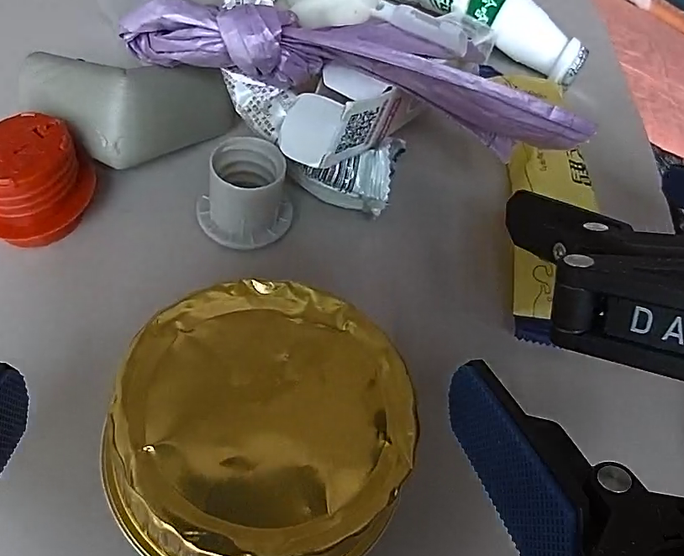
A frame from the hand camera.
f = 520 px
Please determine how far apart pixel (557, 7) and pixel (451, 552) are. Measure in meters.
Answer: That's roughly 0.411 m.
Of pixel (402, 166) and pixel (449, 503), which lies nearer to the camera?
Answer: Pixel (449, 503) is the nearer one.
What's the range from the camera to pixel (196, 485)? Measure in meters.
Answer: It's roughly 0.091 m from the lens.
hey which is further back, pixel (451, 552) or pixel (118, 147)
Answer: pixel (118, 147)
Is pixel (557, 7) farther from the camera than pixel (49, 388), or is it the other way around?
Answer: Pixel (557, 7) lies farther out.
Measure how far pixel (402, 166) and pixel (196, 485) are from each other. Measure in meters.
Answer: 0.152 m
